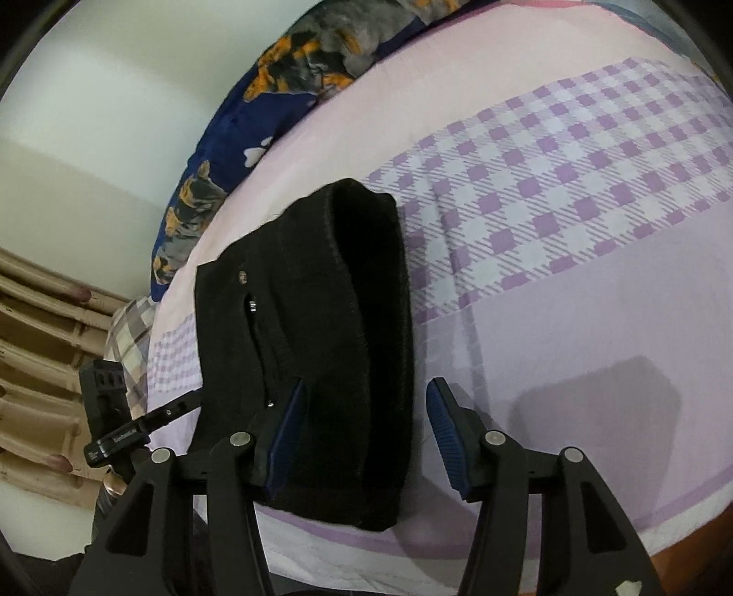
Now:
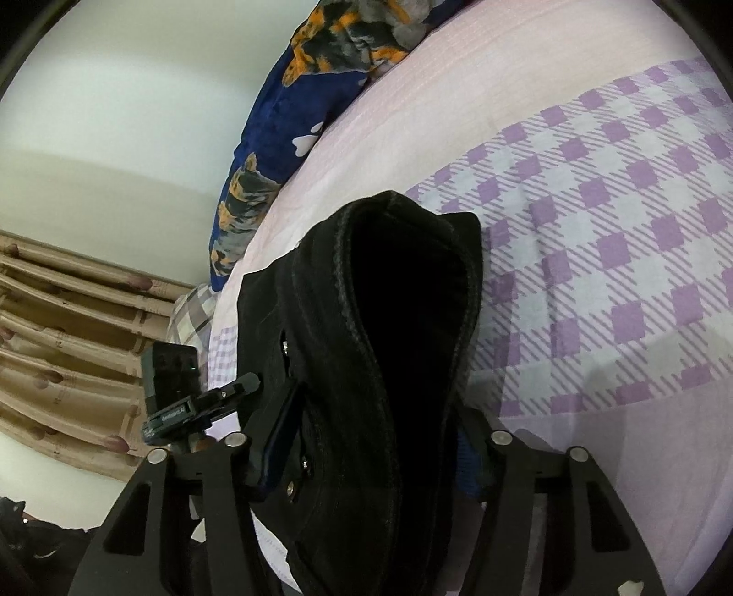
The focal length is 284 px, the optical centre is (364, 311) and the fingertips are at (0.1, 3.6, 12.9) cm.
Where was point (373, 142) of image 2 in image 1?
[314, 155]
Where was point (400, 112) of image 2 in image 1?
[340, 129]
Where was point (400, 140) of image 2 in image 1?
[338, 152]
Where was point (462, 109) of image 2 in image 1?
[390, 127]
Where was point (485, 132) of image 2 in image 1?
[406, 145]
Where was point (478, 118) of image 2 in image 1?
[401, 134]
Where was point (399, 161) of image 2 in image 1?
[335, 172]
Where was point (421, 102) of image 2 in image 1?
[358, 121]
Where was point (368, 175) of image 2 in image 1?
[307, 185]
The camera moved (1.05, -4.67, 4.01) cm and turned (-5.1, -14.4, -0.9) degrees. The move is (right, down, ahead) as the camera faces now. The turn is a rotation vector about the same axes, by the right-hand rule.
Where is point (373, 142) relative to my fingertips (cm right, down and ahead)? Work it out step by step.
In image 1: (314, 155)
Lens distortion: too large to triangulate
Estimated depth ≈ 23.5 cm
Right of the camera ≈ 0.8 cm
Down from the camera ≈ -16.0 cm
Offset = (right, down, depth) − fingertips = (0.8, -16.0, 23.5) − (0.1, 3.6, 12.9) = (0.7, -19.6, 10.6) cm
Would the fingertips close on that exact spot? no
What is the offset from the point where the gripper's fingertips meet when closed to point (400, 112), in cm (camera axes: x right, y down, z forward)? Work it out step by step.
In image 1: (340, 129)
Lens distortion: too large to triangulate
Estimated depth ≈ 21.1 cm
Right of the camera ≈ 3.3 cm
Down from the camera ≈ -18.1 cm
Offset = (right, down, depth) − fingertips = (3.3, -18.1, 21.1) − (0.1, 3.6, 12.9) = (3.2, -21.7, 8.2) cm
Would the fingertips close on that exact spot? no
